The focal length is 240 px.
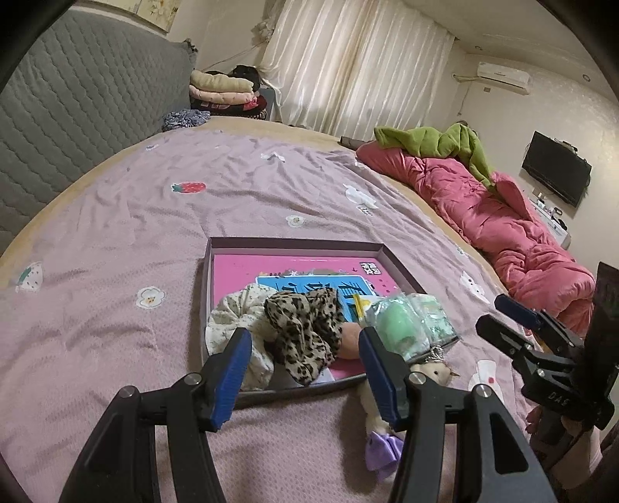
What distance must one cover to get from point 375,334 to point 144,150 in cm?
78.4

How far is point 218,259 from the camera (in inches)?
12.70

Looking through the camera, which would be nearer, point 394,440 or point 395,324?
point 394,440

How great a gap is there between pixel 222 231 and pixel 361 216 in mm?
308

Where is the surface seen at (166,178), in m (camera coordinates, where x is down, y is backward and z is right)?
(-0.209, -0.445, -0.321)

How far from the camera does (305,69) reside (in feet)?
6.264

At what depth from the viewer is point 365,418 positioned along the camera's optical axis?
196mm

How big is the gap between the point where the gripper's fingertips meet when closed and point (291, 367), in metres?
0.051

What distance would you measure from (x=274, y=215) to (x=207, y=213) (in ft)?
0.415

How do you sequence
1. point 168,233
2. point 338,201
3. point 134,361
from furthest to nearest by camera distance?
point 338,201
point 168,233
point 134,361

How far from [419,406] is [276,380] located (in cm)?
15.1

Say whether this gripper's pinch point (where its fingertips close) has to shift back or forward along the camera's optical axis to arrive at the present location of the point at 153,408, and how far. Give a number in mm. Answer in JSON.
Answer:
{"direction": "back", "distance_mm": 71}

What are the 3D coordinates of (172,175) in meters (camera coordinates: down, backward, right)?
(-0.226, -0.465, -0.318)

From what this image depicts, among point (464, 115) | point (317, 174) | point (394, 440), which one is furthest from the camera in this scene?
point (464, 115)

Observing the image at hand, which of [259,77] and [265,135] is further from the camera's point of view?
[259,77]

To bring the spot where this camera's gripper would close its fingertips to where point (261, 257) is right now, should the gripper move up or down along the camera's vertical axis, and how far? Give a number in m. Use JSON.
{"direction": "up", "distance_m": 0.054}

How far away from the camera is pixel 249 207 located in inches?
17.33

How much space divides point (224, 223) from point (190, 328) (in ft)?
0.707

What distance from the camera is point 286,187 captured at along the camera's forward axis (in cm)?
54.6

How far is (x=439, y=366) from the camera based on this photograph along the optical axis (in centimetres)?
21.5

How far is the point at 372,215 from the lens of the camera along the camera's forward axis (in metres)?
0.567

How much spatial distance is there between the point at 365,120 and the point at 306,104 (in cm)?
74.5

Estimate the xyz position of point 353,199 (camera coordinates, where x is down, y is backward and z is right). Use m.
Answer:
(-0.186, -0.597, 0.123)

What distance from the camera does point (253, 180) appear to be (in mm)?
527

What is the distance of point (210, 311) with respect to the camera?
0.241m

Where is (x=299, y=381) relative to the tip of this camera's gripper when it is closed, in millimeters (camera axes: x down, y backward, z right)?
(48, -34, -6)
